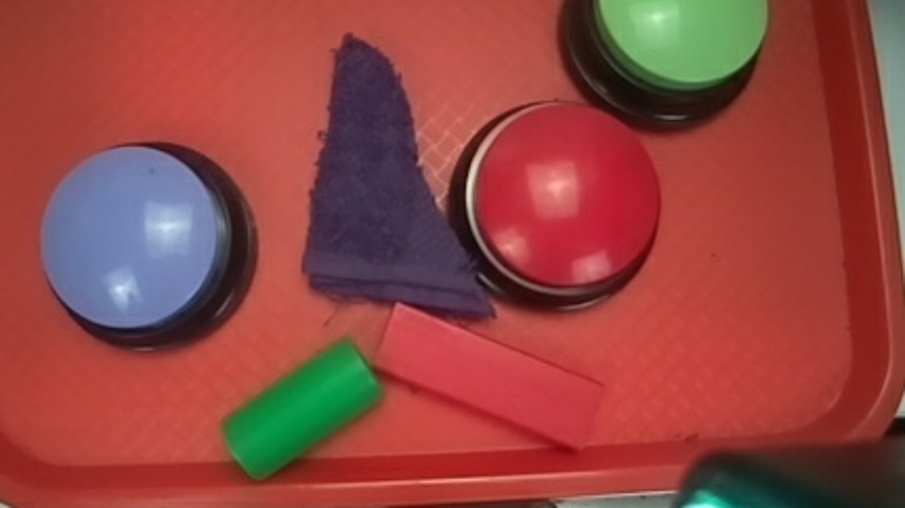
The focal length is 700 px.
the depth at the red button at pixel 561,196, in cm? approx. 25.8 centimetres
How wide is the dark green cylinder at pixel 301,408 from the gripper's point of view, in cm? approx. 2.9 centimetres
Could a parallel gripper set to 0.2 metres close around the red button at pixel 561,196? yes
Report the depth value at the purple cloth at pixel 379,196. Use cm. approx. 28.8 centimetres
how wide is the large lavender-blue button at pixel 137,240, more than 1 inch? yes
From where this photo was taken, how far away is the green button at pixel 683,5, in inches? approx. 10.8 inches
